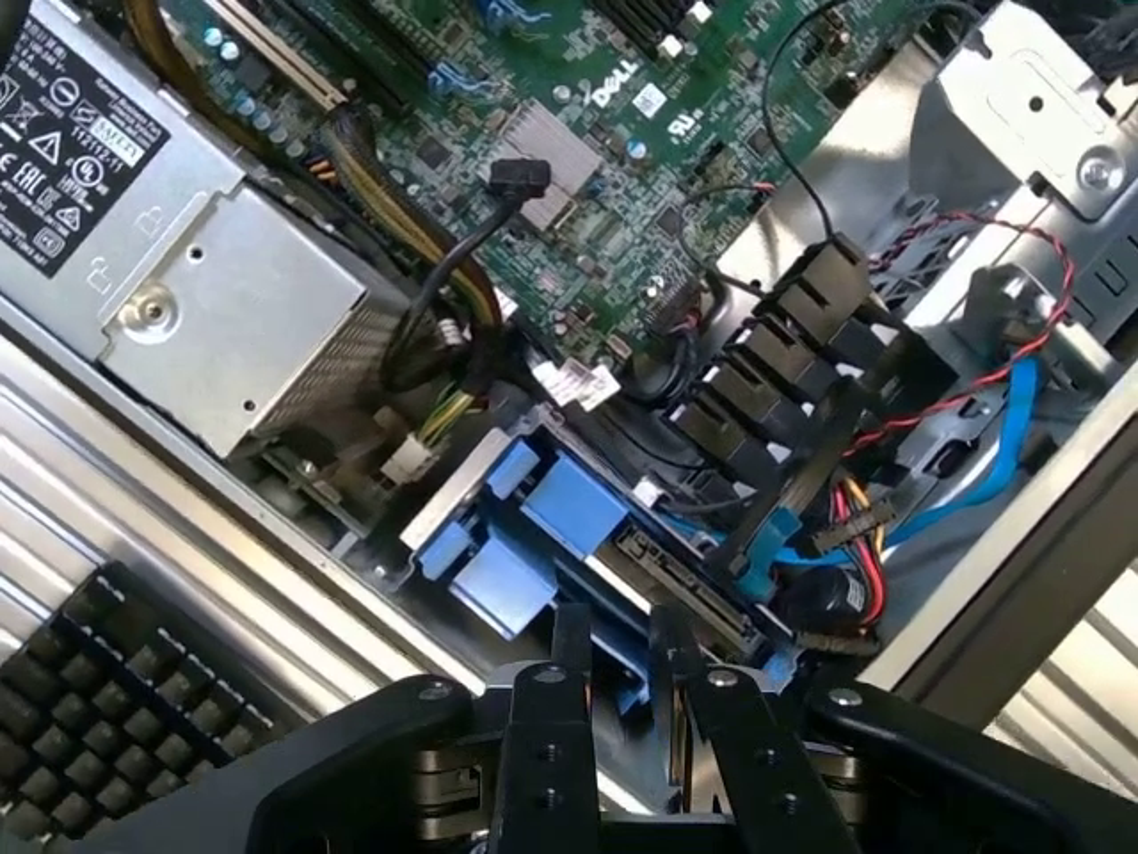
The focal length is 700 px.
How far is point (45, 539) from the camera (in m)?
0.357
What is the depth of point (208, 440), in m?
0.193
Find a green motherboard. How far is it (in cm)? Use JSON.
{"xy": [642, 123], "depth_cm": 33.8}
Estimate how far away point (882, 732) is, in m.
0.095
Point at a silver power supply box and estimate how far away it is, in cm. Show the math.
Location: (144, 249)
Opposite edges: (70, 344), (234, 155)
Size in the image = sqrt((234 - 70)^2 + (344 - 155)^2) = 250 px
Physical size: about 6.7 cm
Depth = focal length * physical size / size in the image = 700 * 6.7 / 250 = 18.8 cm
